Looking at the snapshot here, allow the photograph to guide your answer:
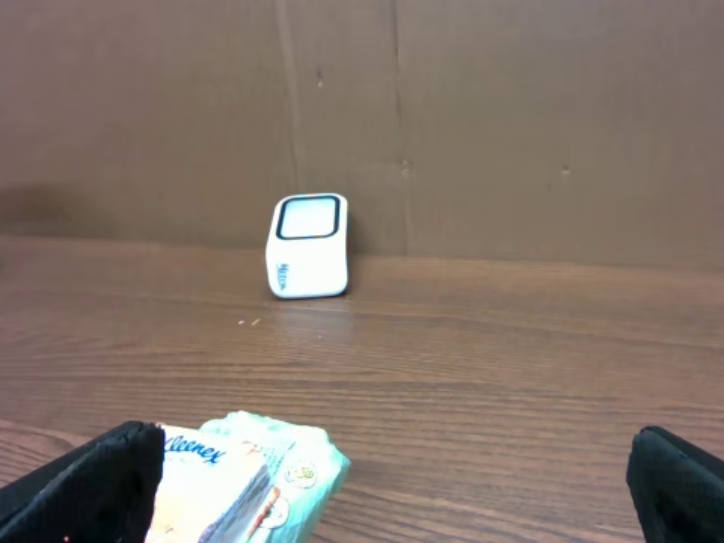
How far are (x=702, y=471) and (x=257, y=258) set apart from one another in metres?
0.65

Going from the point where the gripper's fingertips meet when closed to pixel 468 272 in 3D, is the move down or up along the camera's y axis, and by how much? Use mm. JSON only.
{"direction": "up", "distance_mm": 33}

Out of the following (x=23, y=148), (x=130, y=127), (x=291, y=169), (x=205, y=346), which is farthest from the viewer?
(x=23, y=148)

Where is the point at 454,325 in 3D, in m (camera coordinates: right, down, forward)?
(0.094, 0.054, 0.485)

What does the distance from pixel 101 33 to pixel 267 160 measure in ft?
0.92

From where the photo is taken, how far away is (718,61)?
456mm

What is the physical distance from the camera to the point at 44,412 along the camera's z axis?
420mm

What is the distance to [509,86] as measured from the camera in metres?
0.53

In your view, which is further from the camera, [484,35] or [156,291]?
[156,291]

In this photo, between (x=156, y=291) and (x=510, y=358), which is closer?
(x=510, y=358)

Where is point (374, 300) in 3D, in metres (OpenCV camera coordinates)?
(0.016, 0.033, 0.548)

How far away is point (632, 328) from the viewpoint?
17.73 inches

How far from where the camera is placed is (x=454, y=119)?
567 mm

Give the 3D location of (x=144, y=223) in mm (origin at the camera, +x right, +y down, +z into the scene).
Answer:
(-340, -75, 791)

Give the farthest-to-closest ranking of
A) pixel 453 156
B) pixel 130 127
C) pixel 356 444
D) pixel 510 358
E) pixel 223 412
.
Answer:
1. pixel 130 127
2. pixel 453 156
3. pixel 510 358
4. pixel 223 412
5. pixel 356 444

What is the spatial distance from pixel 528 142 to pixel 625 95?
0.357 feet

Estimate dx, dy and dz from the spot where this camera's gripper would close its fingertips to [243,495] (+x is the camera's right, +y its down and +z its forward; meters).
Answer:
(-0.046, 0.042, 0.074)

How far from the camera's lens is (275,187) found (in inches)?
26.99

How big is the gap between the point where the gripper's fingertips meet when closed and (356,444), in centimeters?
27.1

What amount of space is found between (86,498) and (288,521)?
0.12 meters

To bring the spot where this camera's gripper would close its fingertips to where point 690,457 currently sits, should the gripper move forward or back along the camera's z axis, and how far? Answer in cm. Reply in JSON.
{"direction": "back", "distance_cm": 2.2}

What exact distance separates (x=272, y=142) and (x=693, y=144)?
500mm

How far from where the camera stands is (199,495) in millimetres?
163

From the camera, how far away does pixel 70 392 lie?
0.44m

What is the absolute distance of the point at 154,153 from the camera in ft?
2.40

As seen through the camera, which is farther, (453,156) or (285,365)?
(453,156)

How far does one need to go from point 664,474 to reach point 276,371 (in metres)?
0.39
